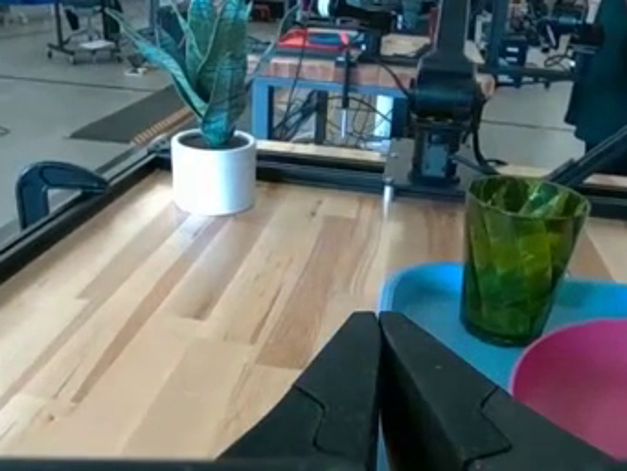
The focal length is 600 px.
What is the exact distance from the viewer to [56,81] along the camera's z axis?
15.704 feet

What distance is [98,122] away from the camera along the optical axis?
157.40 inches

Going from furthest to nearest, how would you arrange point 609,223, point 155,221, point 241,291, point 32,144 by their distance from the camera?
point 32,144
point 609,223
point 155,221
point 241,291

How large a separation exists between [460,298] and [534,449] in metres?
0.479

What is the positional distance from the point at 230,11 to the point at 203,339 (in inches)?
12.35

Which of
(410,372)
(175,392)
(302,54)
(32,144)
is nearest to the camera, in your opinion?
(410,372)

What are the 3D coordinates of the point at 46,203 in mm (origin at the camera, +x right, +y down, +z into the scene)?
(-300, -36, 676)

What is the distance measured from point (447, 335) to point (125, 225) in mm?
358

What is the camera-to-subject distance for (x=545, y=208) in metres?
0.468

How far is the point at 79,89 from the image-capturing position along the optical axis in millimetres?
4676

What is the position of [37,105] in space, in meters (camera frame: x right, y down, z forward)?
(-1.956, -0.920, 4.262)

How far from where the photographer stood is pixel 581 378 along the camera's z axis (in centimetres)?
41.3

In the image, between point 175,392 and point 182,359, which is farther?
point 182,359

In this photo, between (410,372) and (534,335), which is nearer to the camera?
(410,372)

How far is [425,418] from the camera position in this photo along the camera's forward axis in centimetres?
7.3

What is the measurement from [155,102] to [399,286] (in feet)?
14.314

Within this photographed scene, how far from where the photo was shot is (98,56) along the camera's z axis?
5408 mm

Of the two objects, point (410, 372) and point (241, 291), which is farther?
point (241, 291)

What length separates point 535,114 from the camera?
13.245 ft

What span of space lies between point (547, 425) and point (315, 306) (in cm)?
44.4

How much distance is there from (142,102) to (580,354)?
14.706 feet

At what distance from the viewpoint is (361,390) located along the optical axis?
74 millimetres

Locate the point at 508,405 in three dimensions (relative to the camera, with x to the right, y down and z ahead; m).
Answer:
(0.023, 0.020, 0.069)
